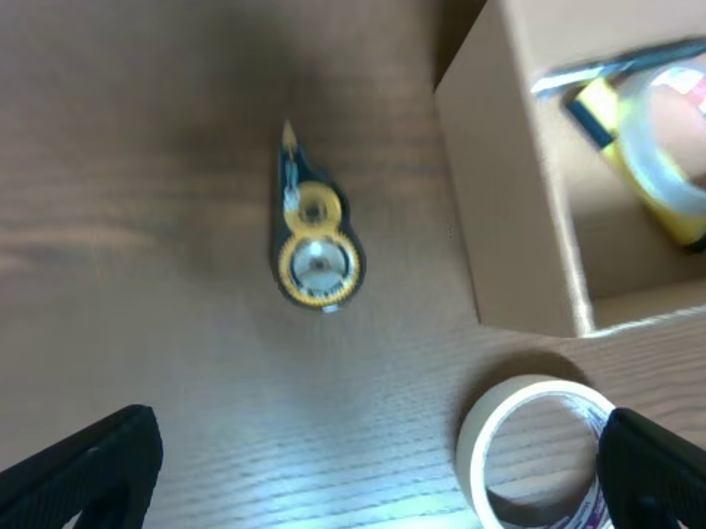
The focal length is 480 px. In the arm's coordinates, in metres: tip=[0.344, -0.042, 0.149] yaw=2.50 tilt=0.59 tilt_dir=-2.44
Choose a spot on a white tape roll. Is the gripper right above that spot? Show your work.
White tape roll: at (527, 388)
Where the gripper would land: (328, 364)
Offset right in the image ≈ 0.098 m
Offset up in the image ≈ -0.011 m
Image right, in the arm's axes = (cos(yaw), sin(yaw)) = (cos(2.50), sin(2.50)) = (-0.801, 0.598)
Image up, in the arm's axes = (-sin(yaw), cos(yaw)) = (-0.598, -0.801)
Move = offset right · image right + offset up · image up = 0.098 · (-0.801, 0.598) + (-0.011) · (-0.598, -0.801) = (-0.072, 0.067) m
Goal = tip + move = (0.344, -0.042) + (-0.072, 0.067) = (0.272, 0.025) m
Length of the move = √((-0.072)² + 0.067²) = 0.098 m
Lined up (within 0.02 m)? 0.098 ≥ 0.02, so no
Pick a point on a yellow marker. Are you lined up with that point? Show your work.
Yellow marker: at (693, 229)
Where the gripper would land: (328, 364)
Offset right in the image ≈ 0.203 m
Offset up in the image ≈ 0.076 m
Image right, in the arm's axes = (cos(yaw), sin(yaw)) = (cos(2.50), sin(2.50)) = (-0.801, 0.598)
Image up, in the arm's axes = (-sin(yaw), cos(yaw)) = (-0.598, -0.801)
Move = offset right · image right + offset up · image up = 0.203 · (-0.801, 0.598) + 0.076 · (-0.598, -0.801) = (-0.208, 0.061) m
Goal = tip + move = (0.344, -0.042) + (-0.208, 0.061) = (0.136, 0.019) m
Length of the move = √((-0.208)² + 0.061²) = 0.217 m
Lined up (within 0.02 m)? 0.217 ≥ 0.02, so no
